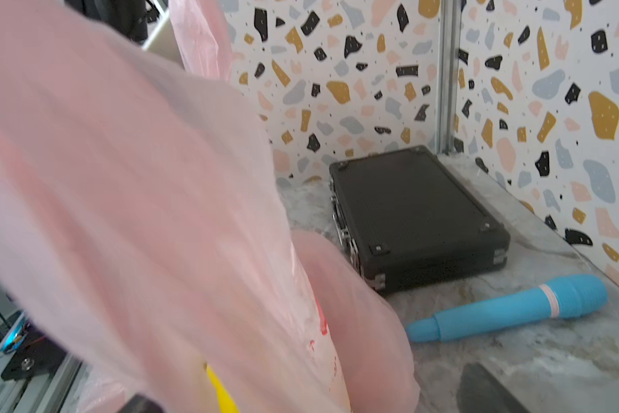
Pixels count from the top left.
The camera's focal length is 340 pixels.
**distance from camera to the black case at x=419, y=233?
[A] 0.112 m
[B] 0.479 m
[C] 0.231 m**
B

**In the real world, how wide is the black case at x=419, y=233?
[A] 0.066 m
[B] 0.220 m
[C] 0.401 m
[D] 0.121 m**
B

